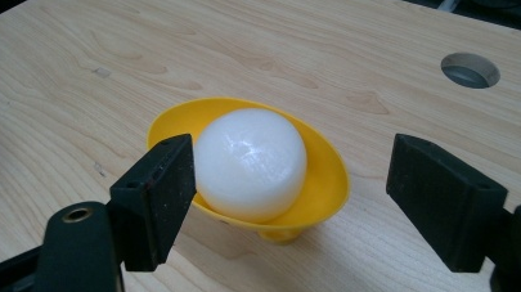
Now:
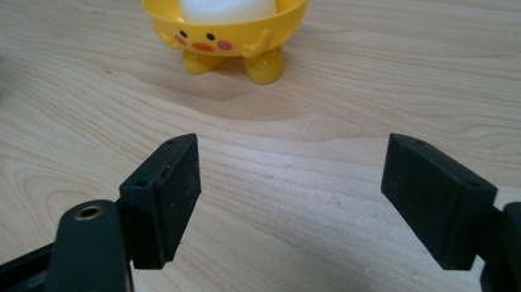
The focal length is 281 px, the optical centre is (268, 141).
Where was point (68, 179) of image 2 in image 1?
out of view
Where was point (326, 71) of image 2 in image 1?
[350, 240]
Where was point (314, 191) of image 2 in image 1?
out of view
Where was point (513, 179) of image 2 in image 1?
out of view
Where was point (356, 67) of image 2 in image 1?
[386, 242]
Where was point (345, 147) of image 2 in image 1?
out of view
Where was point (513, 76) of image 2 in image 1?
out of view
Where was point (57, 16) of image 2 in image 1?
[53, 65]
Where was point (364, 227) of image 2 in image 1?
out of view
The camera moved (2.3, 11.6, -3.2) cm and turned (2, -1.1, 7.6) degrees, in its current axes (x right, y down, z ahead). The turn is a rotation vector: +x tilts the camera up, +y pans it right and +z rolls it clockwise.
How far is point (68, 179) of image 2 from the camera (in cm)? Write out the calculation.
Match in image 1: out of view, so can't triangulate
Estimated depth: about 19.2 cm
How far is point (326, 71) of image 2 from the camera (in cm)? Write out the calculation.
Match in image 1: (350, 240)
Lens distortion: small
With the camera's turn undone = (350, 240) rotated by (-2, 1.1, -7.6) degrees = (370, 239)
Disparity in y = 239 - 71 = 168 px
Pixels from centre = 239 - 141 = 98 px
Depth = (focal length * move down - pixels from centre * move ahead) / disparity = (281 * 11.6 - 98 * (-3.2)) / 168 = (3259.6 - (-313.6)) / 168 = 3573.2 / 168 = 21.3 cm
